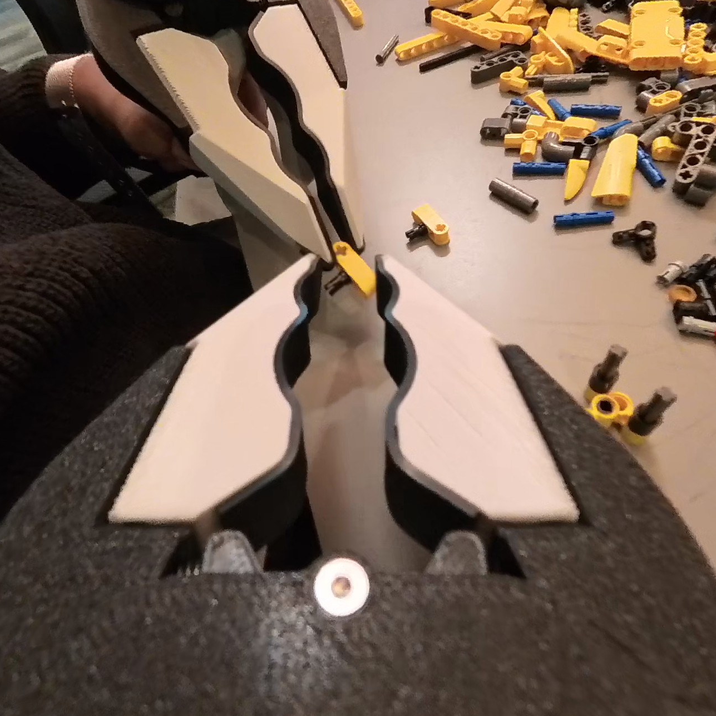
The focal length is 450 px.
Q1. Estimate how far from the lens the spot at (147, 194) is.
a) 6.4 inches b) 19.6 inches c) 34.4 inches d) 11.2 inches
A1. d

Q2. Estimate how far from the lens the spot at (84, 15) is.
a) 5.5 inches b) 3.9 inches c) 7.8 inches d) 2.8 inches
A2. a

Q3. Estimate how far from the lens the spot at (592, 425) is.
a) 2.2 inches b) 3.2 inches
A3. b

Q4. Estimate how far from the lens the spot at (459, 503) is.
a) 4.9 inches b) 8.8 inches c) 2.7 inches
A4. c

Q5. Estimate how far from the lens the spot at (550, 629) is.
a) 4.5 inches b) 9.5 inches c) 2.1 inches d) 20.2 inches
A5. c

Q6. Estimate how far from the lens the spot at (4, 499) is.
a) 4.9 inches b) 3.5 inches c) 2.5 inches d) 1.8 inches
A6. a

